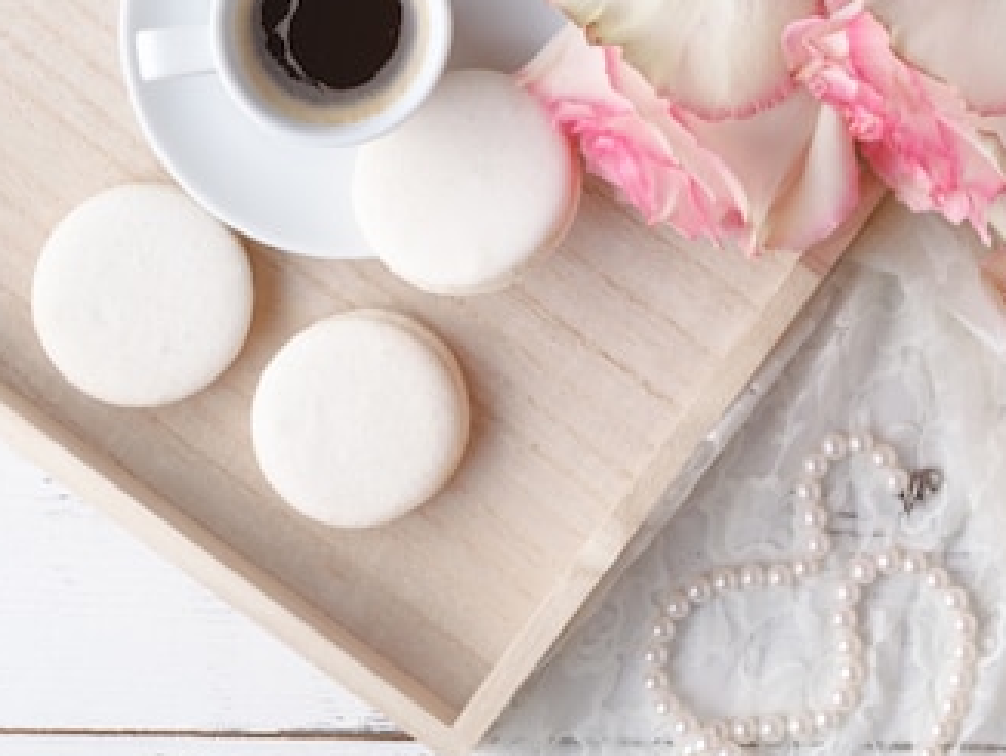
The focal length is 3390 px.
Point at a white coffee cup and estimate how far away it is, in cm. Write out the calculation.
Location: (316, 29)
Edges: (134, 54), (452, 7)
Apparent span = √((452 - 134)² + (54 - 7)²) = 321 px
True span ≈ 8.4 cm
Depth = focal length · true span / apparent span = 3390 · 8.4 / 321 = 88.7 cm
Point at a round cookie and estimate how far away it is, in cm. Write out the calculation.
Location: (467, 186)
Edges: (381, 260), (547, 118)
Apparent span = √((547 - 381)² + (260 - 118)²) = 218 px
True span ≈ 5.7 cm
Depth = focal length · true span / apparent span = 3390 · 5.7 / 218 = 88.6 cm
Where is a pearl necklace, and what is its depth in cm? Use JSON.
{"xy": [840, 680], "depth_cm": 95.8}
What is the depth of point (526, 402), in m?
0.92
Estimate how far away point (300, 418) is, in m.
0.91
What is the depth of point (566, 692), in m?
0.95
